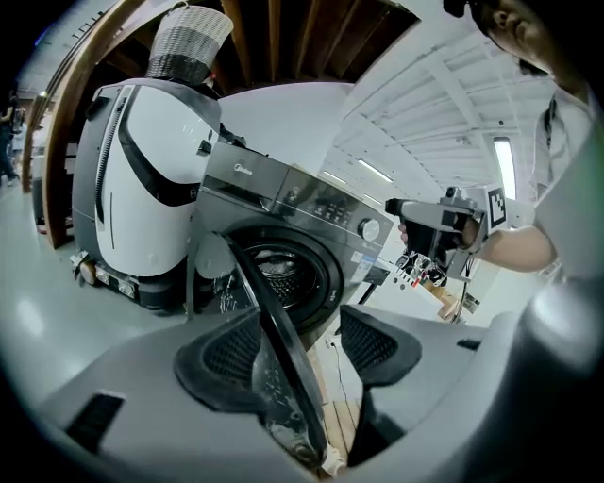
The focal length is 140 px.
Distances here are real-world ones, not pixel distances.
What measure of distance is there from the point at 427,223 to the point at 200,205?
1.567 feet

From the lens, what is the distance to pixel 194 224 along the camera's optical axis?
1.123ft

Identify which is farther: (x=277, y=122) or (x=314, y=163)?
(x=314, y=163)

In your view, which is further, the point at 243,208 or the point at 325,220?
the point at 325,220

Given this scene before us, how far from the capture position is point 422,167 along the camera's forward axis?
2.492m

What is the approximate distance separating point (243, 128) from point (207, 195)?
1.622 m

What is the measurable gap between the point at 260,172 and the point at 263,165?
0.73 inches

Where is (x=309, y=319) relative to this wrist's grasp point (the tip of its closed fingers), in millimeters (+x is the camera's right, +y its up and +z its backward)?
(28, -254, -400)

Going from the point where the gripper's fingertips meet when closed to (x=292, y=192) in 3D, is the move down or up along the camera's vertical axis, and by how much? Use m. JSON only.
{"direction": "up", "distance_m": 0.175}

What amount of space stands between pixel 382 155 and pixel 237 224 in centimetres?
404.1

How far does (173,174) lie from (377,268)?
53.39 inches

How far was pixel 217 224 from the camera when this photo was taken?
349 millimetres

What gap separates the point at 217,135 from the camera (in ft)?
2.077

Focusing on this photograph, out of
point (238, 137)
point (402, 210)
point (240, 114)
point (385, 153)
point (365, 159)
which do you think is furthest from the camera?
point (365, 159)

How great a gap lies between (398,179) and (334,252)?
4.939m

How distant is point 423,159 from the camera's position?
2214 mm

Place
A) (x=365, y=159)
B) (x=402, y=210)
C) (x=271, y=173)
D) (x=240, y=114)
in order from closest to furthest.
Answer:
(x=402, y=210)
(x=271, y=173)
(x=240, y=114)
(x=365, y=159)

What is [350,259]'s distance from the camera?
1.449ft

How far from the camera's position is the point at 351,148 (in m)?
3.393

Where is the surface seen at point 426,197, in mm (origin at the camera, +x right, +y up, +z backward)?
(4317, 1466, -3816)

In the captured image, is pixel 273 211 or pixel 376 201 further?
pixel 376 201

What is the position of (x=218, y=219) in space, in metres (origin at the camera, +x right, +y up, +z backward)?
(-0.215, 0.056, -0.345)

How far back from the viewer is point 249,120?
1.314 m

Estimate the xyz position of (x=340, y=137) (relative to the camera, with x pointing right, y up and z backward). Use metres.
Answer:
(1.025, 2.622, -3.076)

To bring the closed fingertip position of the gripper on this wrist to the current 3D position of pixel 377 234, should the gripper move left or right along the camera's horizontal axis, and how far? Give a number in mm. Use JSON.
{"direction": "right", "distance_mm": 235}

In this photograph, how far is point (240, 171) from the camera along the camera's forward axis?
1.033 feet

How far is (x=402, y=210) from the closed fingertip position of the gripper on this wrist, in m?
0.166
